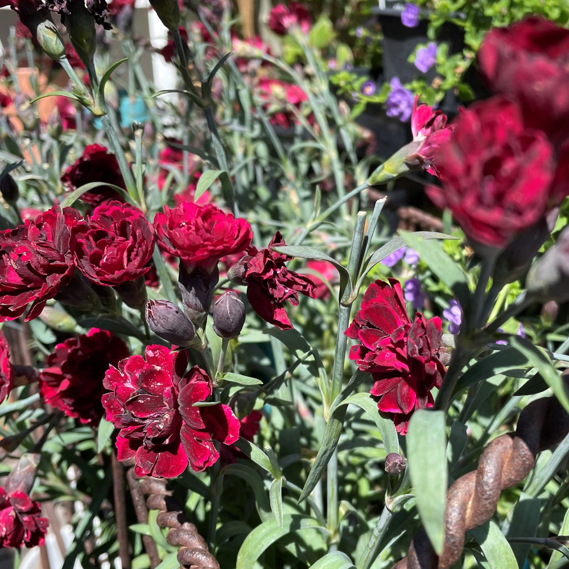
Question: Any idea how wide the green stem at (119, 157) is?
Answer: 0.3 cm

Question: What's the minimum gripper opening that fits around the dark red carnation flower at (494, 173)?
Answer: 4.0 cm

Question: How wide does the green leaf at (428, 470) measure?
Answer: 1.1 cm

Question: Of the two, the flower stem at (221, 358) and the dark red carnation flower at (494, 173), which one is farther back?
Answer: the flower stem

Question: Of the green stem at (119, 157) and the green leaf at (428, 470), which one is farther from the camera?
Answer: the green stem

